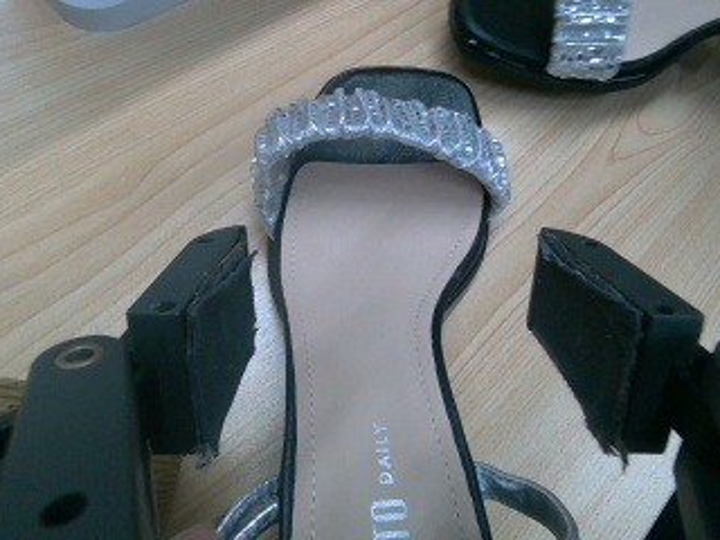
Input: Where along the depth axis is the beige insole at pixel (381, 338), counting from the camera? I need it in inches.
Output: 6.1
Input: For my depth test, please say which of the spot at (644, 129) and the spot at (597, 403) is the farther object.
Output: spot at (644, 129)
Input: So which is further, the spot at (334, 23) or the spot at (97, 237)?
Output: spot at (334, 23)
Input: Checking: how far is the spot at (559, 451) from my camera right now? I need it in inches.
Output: 6.9
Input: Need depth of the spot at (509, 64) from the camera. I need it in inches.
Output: 9.3
